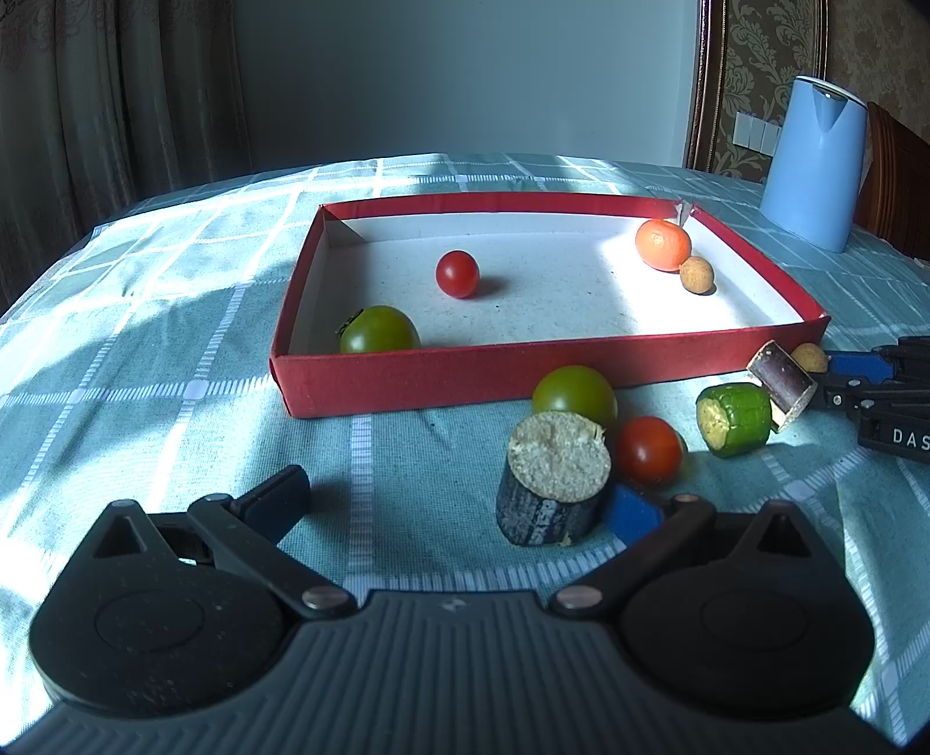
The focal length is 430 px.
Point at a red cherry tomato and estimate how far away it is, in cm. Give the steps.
Pixel: (457, 271)
Opposite edges: (457, 250), (457, 297)
Size in pixels = 297 - 250 = 47 px
Actual size ~ 2.8 cm
Depth = focal length * actual size / size in pixels = 430 * 2.8 / 47 = 25.6 cm
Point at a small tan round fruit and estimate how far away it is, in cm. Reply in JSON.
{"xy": [696, 271], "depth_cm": 26.0}
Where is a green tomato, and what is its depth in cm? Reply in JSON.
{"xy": [576, 389], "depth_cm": 15.5}
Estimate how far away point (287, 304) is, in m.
0.191
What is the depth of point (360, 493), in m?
0.152
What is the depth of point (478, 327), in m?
0.231
